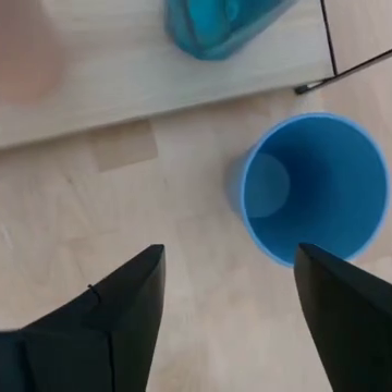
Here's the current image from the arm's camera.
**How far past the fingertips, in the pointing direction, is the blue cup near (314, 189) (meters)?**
0.138 meters

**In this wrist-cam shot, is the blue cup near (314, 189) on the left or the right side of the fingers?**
right

